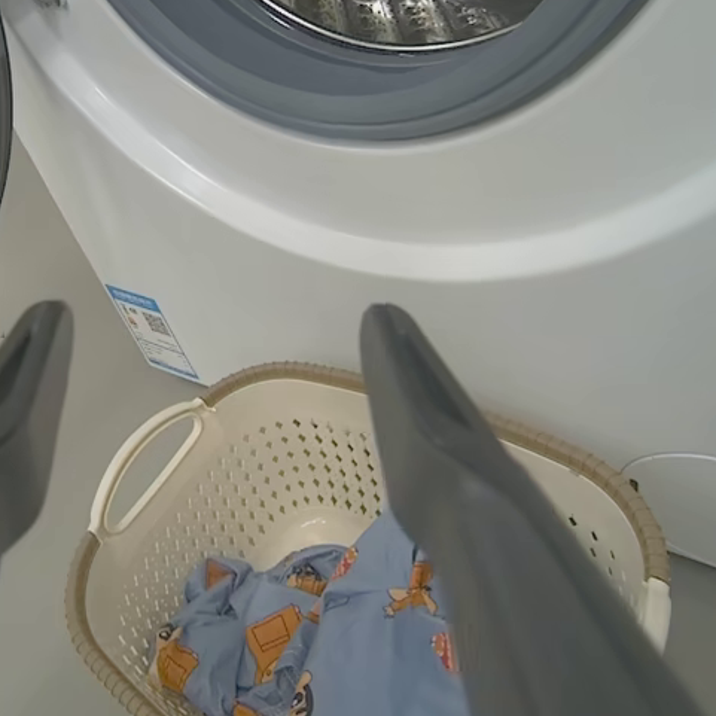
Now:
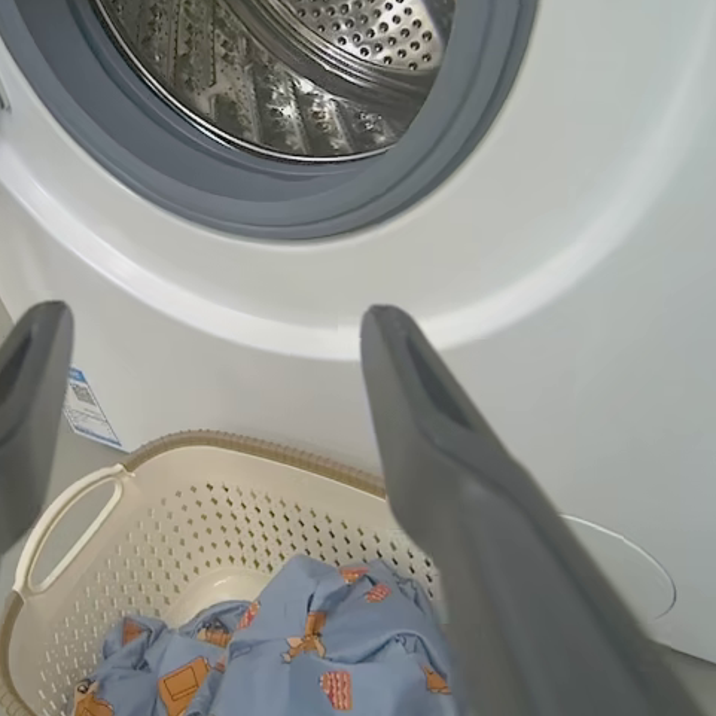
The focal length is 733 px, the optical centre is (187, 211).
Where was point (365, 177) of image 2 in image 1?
[480, 65]
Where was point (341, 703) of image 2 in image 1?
[452, 665]
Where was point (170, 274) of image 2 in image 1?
[250, 189]
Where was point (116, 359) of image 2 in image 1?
[191, 283]
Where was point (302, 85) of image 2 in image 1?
out of view
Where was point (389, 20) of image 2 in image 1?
out of view
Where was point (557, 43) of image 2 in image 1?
out of view
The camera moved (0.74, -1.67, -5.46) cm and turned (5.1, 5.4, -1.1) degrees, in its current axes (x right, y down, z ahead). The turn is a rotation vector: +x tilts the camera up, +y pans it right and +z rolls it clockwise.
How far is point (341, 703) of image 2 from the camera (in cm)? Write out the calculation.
Same point in image 1: (452, 665)
Lens distortion: small
With the camera's turn undone = (452, 665) rotated by (-5.1, -5.4, 1.1) degrees = (380, 750)
Disparity in y = 750 - 703 = 47 px
Pixels from centre = 750 - 211 = 539 px
Depth = (focal length · move down - pixels from centre · move ahead) / disparity = (733 · (-1.67) - 539 · (-5.46)) / 47 = (-1224.11 - (-2942.94)) / 47 = 1718.83 / 47 = 36.6 cm
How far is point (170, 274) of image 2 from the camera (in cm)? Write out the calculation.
Same point in image 1: (250, 189)
Lens distortion: small
With the camera's turn undone = (250, 189) rotated by (-5.1, -5.4, 1.1) degrees = (181, 255)
Disparity in y = 255 - 274 = -19 px
Pixels from centre = 255 - 211 = 44 px
Depth = (focal length · move down - pixels from centre · move ahead) / disparity = (733 · (-1.67) - 44 · (-5.46)) / (-19) = (-1224.11 - (-240.24)) / (-19) = -983.87 / (-19) = 51.8 cm
